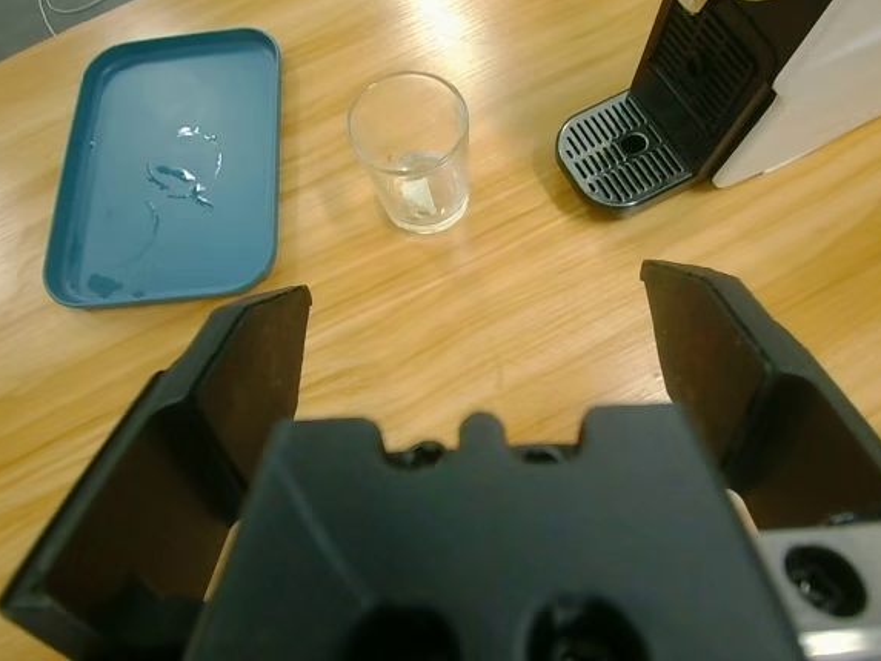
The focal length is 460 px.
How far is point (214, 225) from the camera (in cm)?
34.4
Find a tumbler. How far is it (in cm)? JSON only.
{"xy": [409, 154], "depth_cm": 35.4}
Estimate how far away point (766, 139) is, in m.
0.28
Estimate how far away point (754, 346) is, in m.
0.08
